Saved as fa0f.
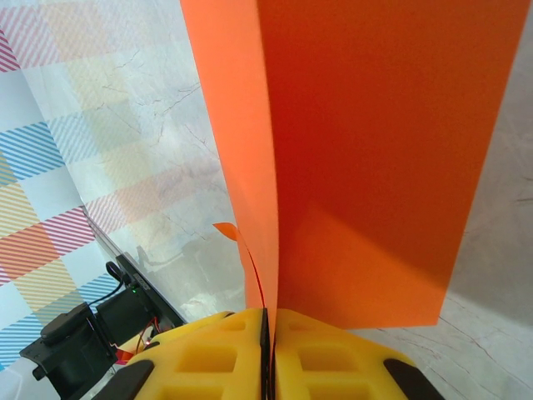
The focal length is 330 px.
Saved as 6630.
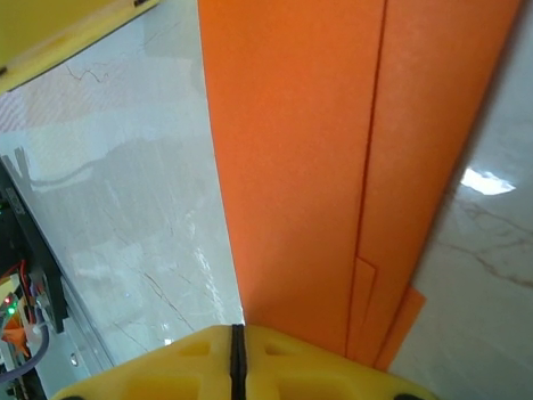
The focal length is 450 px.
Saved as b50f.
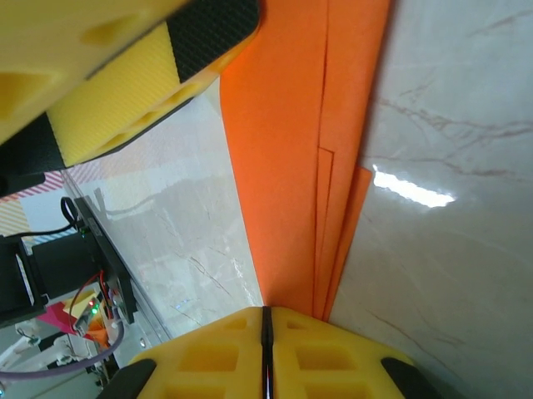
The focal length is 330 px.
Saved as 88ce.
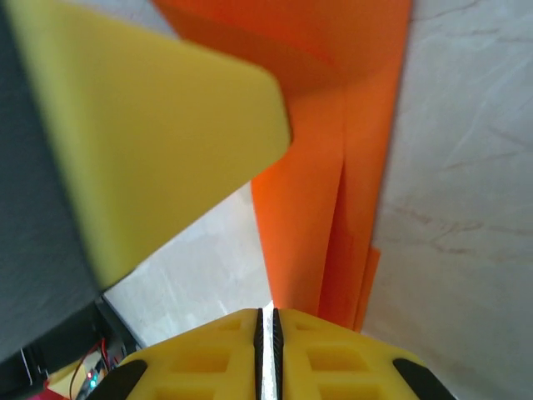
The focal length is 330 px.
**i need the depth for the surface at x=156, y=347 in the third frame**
about 2.6 in

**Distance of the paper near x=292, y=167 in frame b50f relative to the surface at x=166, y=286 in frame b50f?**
about 6.3 in

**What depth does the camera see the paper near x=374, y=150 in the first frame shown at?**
about 2.9 in

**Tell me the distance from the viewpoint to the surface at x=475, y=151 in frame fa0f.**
about 2.7 in

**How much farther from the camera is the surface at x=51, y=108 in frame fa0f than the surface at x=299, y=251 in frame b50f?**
14.4 in

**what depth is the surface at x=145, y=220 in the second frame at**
about 5.4 in

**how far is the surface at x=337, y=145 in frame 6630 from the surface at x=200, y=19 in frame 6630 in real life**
about 1.5 in

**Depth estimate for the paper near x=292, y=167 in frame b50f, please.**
about 2.8 in

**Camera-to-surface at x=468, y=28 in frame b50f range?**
about 1.6 in

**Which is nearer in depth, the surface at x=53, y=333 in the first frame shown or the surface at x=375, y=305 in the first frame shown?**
the surface at x=375, y=305 in the first frame shown

